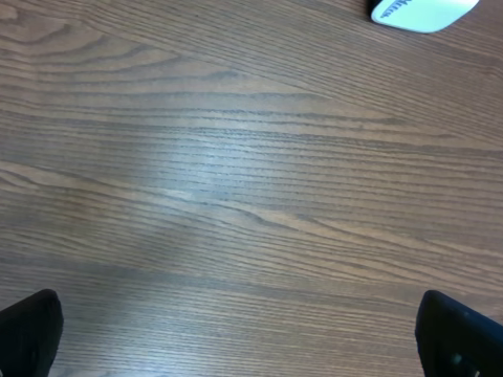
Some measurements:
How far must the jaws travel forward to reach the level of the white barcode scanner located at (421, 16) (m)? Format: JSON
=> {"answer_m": 0.299}
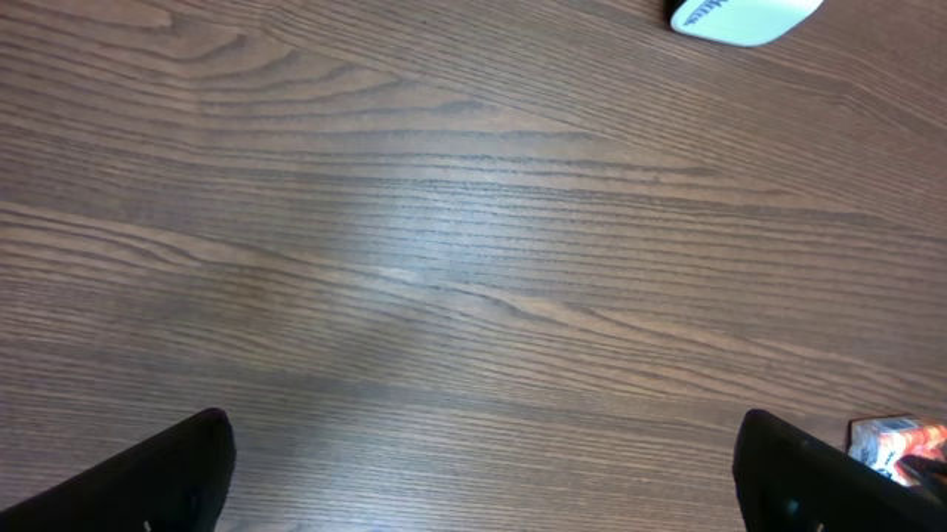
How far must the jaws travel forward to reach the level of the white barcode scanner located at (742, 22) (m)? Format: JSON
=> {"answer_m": 0.299}
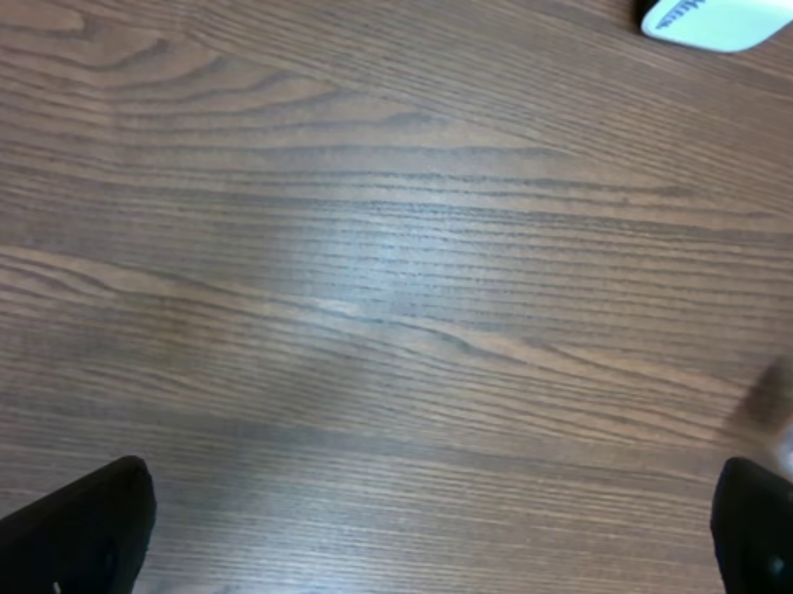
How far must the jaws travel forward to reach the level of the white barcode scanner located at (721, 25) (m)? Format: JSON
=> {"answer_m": 0.298}
